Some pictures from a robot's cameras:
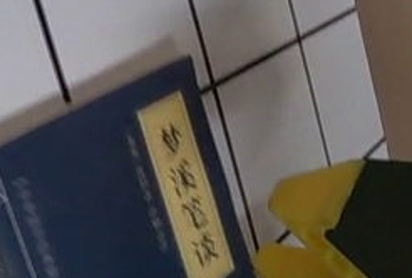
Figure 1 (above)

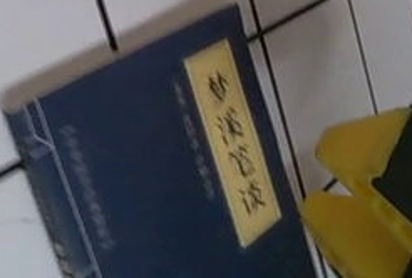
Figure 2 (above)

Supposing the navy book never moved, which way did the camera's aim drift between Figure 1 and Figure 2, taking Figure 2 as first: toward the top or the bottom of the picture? the top
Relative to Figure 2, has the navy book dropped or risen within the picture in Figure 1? dropped
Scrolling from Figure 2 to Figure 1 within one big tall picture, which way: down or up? up
